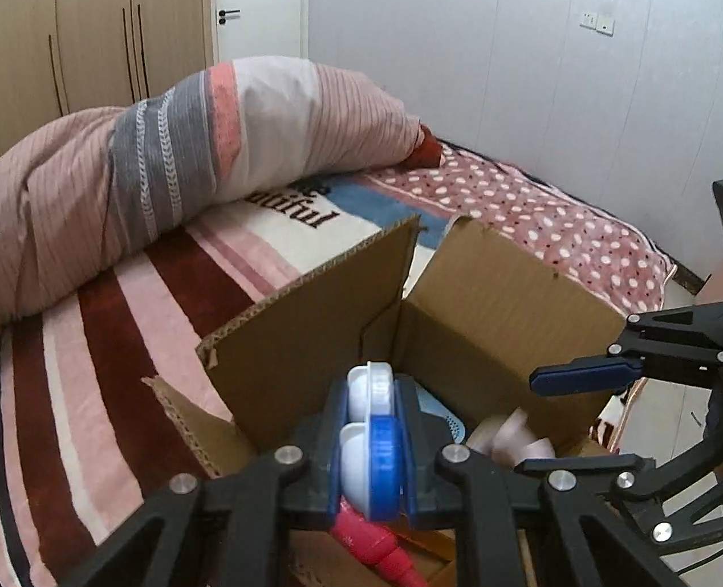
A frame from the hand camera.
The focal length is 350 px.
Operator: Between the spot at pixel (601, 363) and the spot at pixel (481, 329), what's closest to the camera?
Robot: spot at pixel (601, 363)
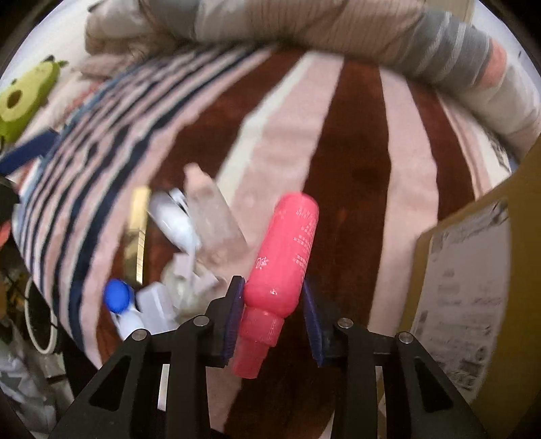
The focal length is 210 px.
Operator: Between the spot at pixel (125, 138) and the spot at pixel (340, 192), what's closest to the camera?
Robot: spot at pixel (340, 192)
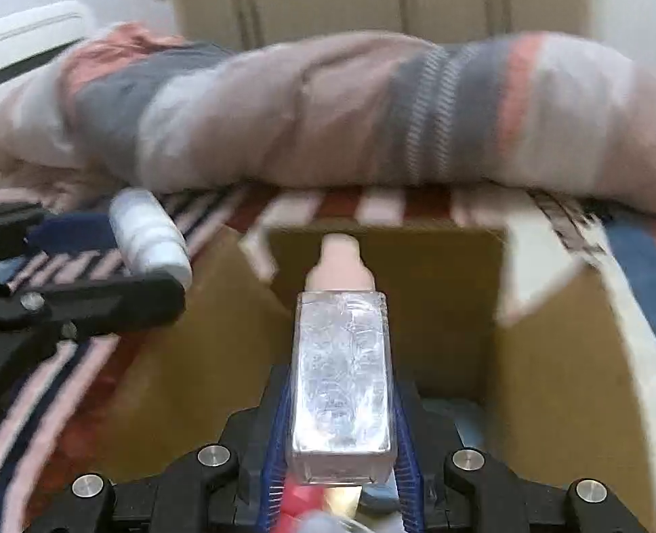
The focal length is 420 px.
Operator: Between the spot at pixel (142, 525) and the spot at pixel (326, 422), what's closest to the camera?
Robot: spot at pixel (142, 525)
